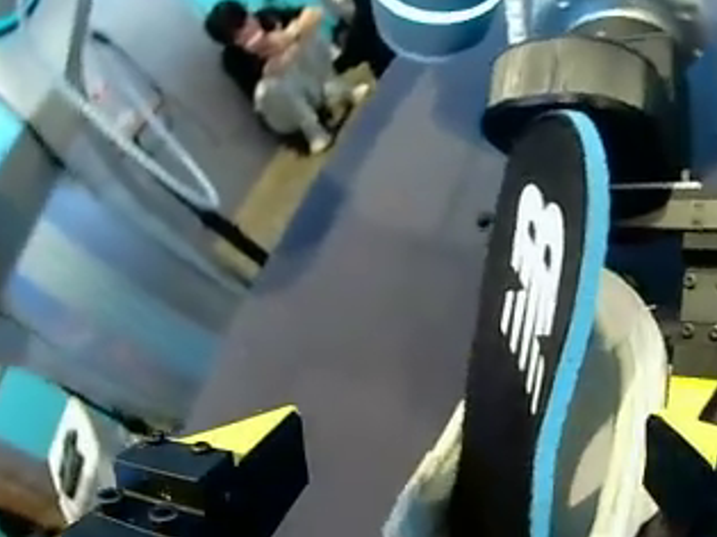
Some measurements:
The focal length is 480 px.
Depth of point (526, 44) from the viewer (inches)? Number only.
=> 5.7
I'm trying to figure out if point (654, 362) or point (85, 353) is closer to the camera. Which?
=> point (654, 362)
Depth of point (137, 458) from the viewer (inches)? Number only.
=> 3.2
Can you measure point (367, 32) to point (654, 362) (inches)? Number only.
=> 103.7
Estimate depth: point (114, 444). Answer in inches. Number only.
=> 55.9
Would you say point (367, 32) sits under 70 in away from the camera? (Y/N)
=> N.
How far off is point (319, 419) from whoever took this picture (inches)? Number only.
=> 13.1
